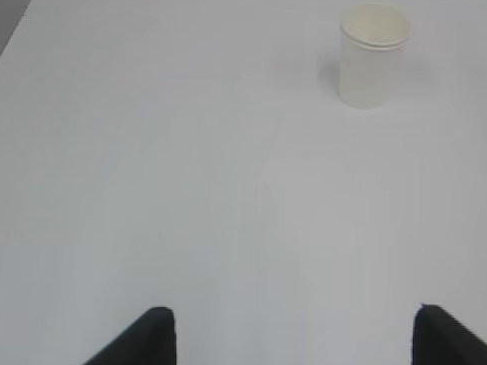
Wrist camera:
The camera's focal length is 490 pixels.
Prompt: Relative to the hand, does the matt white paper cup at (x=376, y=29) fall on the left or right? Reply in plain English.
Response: Relative to the end effector, the matt white paper cup at (x=376, y=29) falls on the right.

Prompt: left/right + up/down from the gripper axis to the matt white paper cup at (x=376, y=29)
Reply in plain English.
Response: To line the gripper up with the matt white paper cup at (x=376, y=29) in its own frame, it should move 8.4 cm to the right and 6.6 cm up.

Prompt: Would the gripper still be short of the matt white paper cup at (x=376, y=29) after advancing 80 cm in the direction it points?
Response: no

